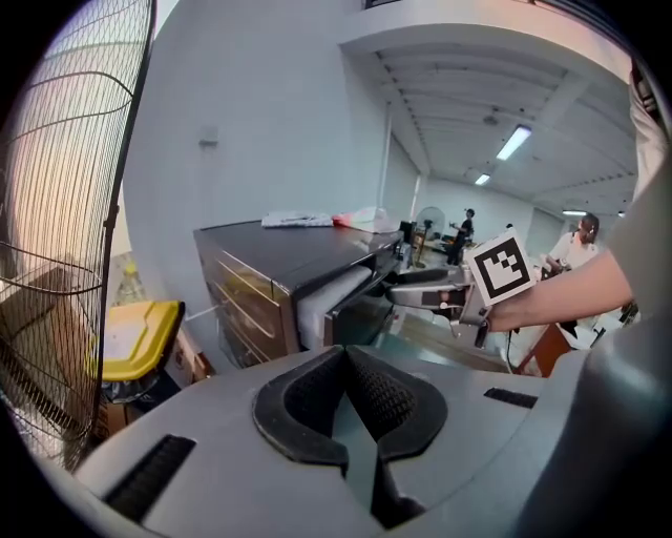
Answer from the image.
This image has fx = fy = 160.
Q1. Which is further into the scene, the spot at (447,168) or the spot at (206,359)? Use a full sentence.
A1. In terms of distance to the camera, between the spot at (447,168) and the spot at (206,359) the larger belongs to the spot at (447,168).

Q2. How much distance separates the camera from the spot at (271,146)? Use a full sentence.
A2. The image puts the spot at (271,146) at a depth of 725 mm.

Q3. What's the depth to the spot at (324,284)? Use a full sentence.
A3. The spot at (324,284) lies at roughly 215 mm from the camera.

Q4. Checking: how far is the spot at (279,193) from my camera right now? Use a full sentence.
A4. In this image, the depth of the spot at (279,193) is roughly 892 mm.

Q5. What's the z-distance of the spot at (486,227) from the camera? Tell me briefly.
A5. The camera depth at the spot at (486,227) is 3576 mm.

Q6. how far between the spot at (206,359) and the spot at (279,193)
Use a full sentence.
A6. A straight line from the spot at (206,359) to the spot at (279,193) would be 1003 mm long.

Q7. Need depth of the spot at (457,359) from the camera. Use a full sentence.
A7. The spot at (457,359) appears at a camera distance of 1072 mm.

